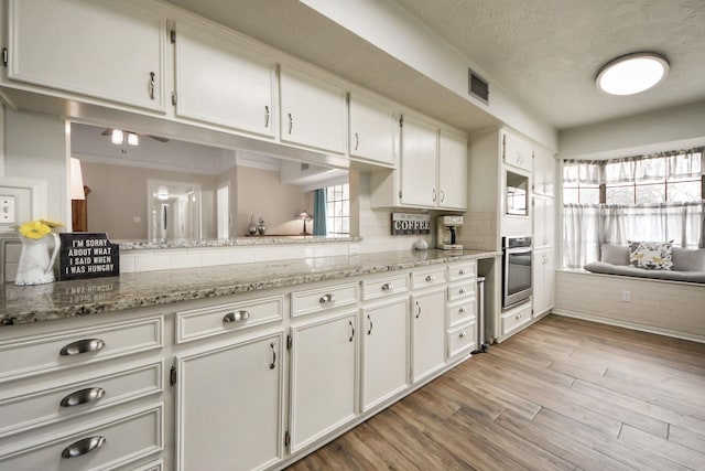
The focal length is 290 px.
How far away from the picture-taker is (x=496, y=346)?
2.82 metres

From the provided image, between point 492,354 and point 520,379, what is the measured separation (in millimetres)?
440

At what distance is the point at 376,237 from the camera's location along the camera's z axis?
2.60 meters

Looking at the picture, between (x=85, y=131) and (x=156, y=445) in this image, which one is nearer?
(x=156, y=445)

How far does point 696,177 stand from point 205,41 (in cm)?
515

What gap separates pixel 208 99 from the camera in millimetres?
1414

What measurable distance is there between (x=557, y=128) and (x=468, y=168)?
5.78 ft

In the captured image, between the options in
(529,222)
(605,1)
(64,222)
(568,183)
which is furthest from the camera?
(568,183)

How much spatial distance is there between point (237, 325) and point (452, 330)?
1744 millimetres

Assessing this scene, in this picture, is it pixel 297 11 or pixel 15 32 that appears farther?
pixel 297 11

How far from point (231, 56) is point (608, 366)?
3568mm

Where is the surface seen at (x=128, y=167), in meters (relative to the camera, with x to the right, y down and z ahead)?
(-4.08, -1.24, 5.24)

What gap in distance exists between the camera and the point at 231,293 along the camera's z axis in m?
1.14

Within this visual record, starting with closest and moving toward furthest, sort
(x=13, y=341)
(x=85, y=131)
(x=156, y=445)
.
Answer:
(x=13, y=341), (x=156, y=445), (x=85, y=131)

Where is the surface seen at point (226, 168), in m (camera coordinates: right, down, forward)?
(-2.72, -1.45, 6.22)

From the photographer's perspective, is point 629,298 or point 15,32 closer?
point 15,32

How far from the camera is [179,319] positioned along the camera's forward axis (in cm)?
103

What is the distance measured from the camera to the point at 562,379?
2219 mm

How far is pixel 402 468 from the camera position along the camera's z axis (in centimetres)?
140

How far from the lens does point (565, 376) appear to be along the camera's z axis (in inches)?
89.4

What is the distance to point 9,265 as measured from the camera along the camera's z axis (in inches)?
46.4

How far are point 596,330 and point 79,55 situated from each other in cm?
478

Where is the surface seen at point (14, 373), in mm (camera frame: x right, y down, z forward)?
(-904, 369, 771)
